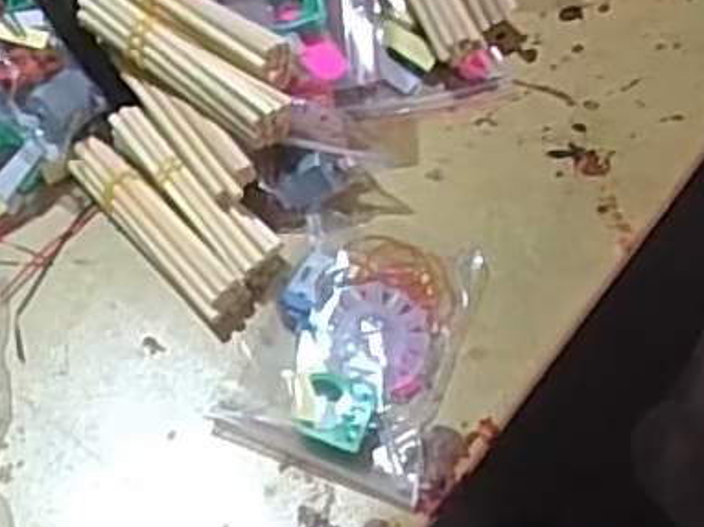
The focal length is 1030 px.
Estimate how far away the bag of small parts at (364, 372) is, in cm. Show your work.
Endpoints: (409, 242), (318, 475)
True size: about 9.3 cm
Apparent size = sqrt((409 - 318)^2 + (475 - 242)^2) = 250 px
Distance from the camera = focal length * true size / apparent size = 1030 * 9.3 / 250 = 38.3 cm
